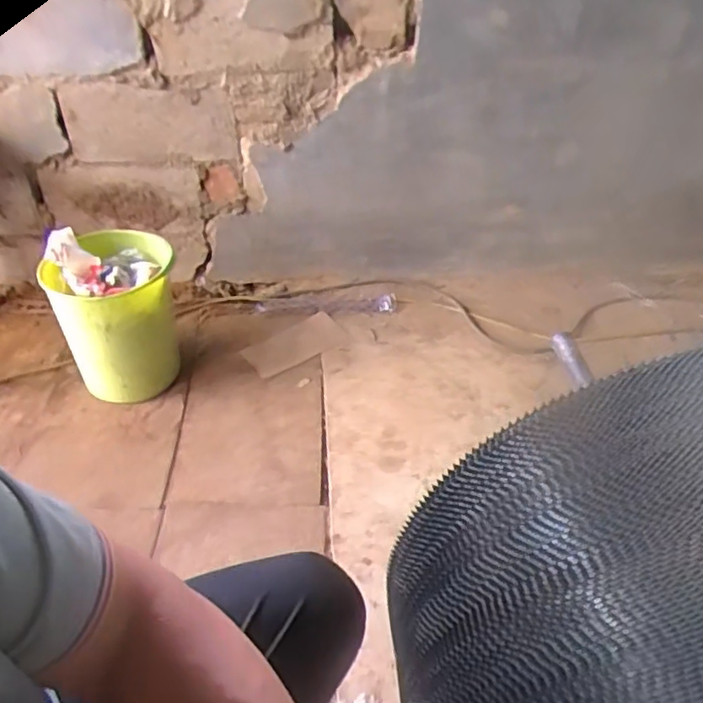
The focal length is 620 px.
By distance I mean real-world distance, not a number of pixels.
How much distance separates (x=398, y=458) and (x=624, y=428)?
744mm

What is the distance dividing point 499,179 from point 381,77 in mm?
414

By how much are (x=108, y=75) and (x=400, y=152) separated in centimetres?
58.2

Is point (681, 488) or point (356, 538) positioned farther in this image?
point (356, 538)

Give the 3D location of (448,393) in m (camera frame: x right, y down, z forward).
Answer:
(0.201, 0.086, 1.277)

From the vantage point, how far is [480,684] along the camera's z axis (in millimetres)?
417

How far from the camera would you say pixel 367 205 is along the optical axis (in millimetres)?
1373

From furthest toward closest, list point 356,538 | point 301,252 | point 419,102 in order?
point 301,252
point 419,102
point 356,538

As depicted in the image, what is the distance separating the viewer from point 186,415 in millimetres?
1203

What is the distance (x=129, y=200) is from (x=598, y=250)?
1097 millimetres

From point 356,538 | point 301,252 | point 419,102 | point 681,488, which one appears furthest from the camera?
point 301,252

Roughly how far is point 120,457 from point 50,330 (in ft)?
1.25

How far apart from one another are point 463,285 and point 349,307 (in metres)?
0.30

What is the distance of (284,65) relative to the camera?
1.12m

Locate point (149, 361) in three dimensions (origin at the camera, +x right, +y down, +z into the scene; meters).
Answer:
(-0.389, 0.019, 1.191)

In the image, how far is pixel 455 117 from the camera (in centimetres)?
128.2

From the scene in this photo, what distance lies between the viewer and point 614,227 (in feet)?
4.94

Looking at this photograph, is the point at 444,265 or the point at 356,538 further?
the point at 444,265

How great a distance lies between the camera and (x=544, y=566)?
1.345 ft

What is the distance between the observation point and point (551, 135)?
1.38 metres

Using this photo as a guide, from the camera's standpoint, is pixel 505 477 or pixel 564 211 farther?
pixel 564 211

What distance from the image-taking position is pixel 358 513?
3.483 feet

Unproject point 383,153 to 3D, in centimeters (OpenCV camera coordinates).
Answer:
(6.7, -41.7, 130.4)
